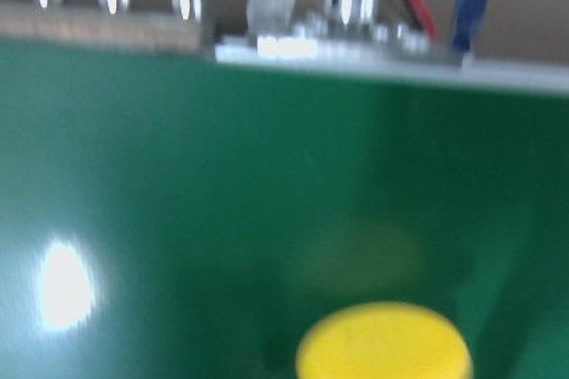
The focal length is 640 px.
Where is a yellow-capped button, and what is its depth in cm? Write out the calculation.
Location: (380, 361)
Edges: (296, 362), (471, 362)
Span in pixels = 471 − 296 = 175 px
True span ≈ 3.9 cm
Distance = focal length × true span ÷ span in pixels = 640 × 3.9 ÷ 175 = 14.3 cm
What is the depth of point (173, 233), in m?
0.15
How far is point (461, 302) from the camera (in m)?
0.16
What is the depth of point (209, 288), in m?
0.15
